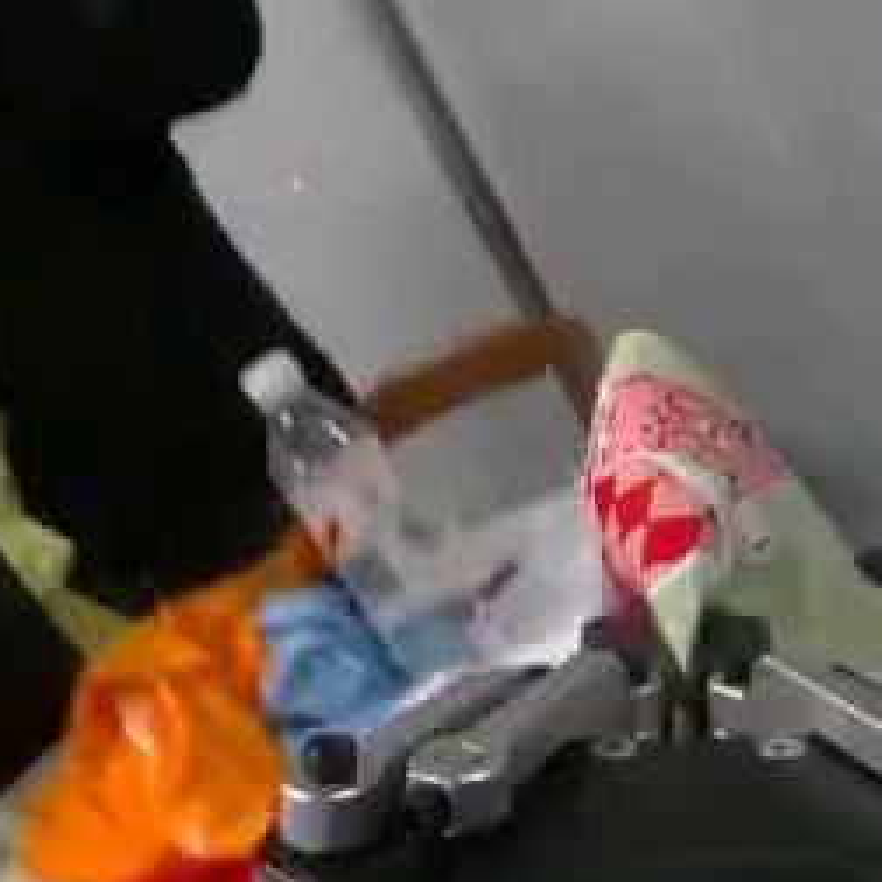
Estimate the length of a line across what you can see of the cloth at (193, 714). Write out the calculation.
Physical size ≈ 10.7 cm
Edge pixels: (77, 690), (269, 730)
Size in pixels = √((269 − 77)² + (730 − 690)²) = 196 px
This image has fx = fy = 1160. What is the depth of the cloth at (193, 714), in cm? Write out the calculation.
Depth = focal length × physical size ÷ size in pixels = 1160 × 10.7 ÷ 196 = 63.3 cm
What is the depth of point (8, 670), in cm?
70.2
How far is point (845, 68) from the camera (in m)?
1.689
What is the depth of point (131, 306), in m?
0.887
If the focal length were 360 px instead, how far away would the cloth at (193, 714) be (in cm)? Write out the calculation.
Depth = focal length × physical size ÷ size in pixels = 360 × 10.7 ÷ 196 = 19.7 cm
